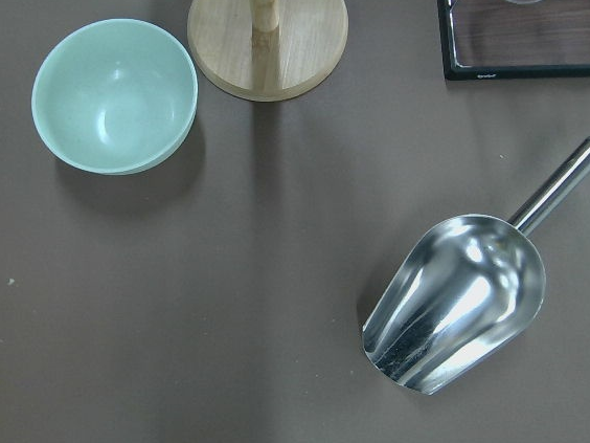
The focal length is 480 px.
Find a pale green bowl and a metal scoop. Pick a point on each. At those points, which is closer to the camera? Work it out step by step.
Pale green bowl: pixel (115, 88), depth: about 43.3 cm
Metal scoop: pixel (467, 291), depth: about 37.4 cm
Comparison: 37.4 < 43.3
Closer: metal scoop
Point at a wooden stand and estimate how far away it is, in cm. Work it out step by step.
Pixel: (267, 30)
Opposite edges: (188, 26), (346, 26)
Size in the image = 346 - 188 = 158 px
True size: about 14.6 cm
Depth = focal length * true size / size in the image = 480 * 14.6 / 158 = 44.4 cm
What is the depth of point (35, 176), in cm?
43.5
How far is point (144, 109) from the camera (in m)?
0.431
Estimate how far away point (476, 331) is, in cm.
36.5
